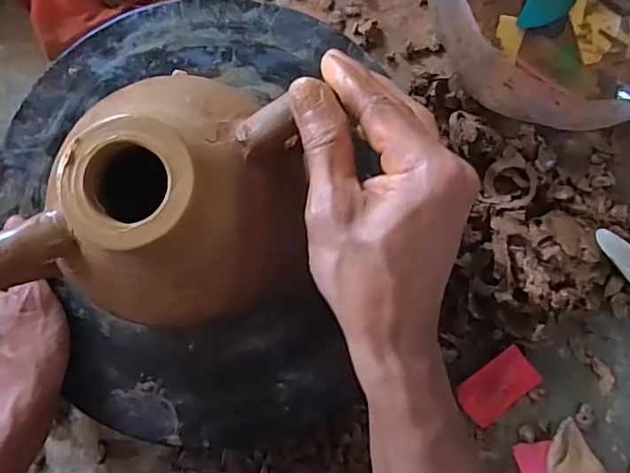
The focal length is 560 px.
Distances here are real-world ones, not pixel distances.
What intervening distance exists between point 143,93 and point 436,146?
0.16 meters

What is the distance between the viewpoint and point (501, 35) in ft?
1.68

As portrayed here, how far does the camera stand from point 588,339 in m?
0.53

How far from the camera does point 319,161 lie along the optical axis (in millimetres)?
259

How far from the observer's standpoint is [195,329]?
43.5 cm

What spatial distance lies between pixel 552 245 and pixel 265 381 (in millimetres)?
271

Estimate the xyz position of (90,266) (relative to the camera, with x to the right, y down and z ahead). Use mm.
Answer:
(-110, 13, 280)

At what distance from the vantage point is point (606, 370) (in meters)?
0.53

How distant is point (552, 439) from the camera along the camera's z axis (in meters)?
0.52

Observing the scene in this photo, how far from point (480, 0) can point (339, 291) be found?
38.3 cm

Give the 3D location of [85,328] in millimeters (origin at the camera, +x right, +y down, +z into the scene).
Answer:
(-171, 65, 430)

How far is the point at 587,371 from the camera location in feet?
1.73

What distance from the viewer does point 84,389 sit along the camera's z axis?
432 millimetres

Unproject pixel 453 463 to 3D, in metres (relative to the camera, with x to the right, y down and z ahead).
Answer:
(0.068, 0.109, 0.289)

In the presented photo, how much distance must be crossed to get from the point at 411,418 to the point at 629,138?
16.15 inches

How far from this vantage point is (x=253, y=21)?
0.44 m

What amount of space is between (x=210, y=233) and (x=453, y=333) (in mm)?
311

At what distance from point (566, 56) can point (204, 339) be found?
0.42 meters
